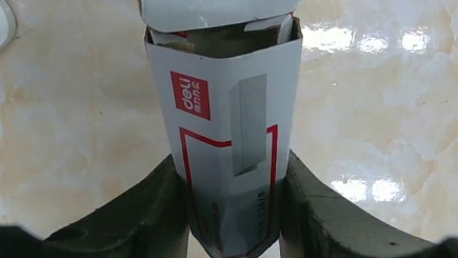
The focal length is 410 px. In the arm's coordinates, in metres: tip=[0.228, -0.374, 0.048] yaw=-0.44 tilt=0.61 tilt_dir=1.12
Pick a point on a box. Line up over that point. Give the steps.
Box: pixel (223, 38)
Spot straight below the gripper: (233, 157)
Error right in the image: about -0.002 m
Error up in the image: about 0.048 m
Image right, in the arm's axes = (cos(yaw), sin(yaw)) = (cos(-0.44), sin(-0.44)) = (0.905, -0.426)
Image up, in the arm's axes = (-sin(yaw), cos(yaw)) = (0.426, 0.905)
Move = error right * image right + error up * image up = -0.002 * (0.905, -0.426) + 0.048 * (0.426, 0.905) = (0.019, 0.044) m
New position = tip + move = (0.228, -0.374) + (0.019, 0.044) = (0.247, -0.330) m
Length of the move = sqrt(0.019^2 + 0.044^2) = 0.048 m
Lined up to begin with (within 0.02 m)? 0.048 >= 0.02, so no
